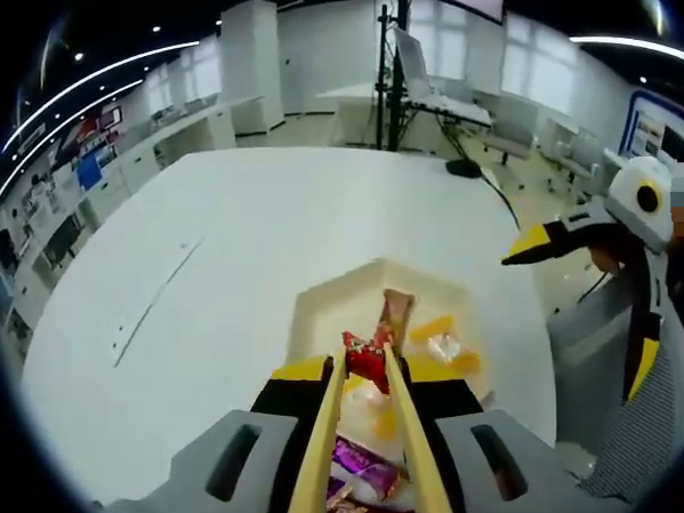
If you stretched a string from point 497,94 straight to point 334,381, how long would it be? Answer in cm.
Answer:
approx 469.9 cm
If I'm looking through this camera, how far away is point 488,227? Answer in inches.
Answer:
I'd estimate 14.8 in.
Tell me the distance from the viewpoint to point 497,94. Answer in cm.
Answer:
Close to 278.0 cm.
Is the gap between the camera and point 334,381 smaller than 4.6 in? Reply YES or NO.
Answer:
YES
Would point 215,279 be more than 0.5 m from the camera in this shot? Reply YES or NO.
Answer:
NO
